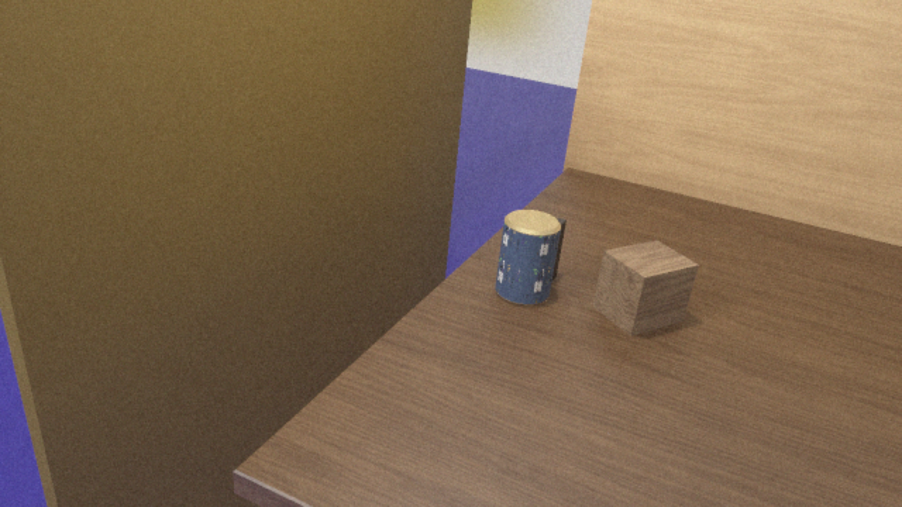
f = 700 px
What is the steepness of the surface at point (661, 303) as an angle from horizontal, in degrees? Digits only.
90
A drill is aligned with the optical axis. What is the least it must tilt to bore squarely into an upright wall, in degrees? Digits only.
27
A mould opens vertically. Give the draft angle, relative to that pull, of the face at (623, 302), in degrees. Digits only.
0
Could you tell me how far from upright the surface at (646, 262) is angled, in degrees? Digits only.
90
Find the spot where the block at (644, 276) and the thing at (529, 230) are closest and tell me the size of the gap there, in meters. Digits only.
0.059
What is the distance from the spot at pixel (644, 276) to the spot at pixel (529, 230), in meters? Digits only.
0.151
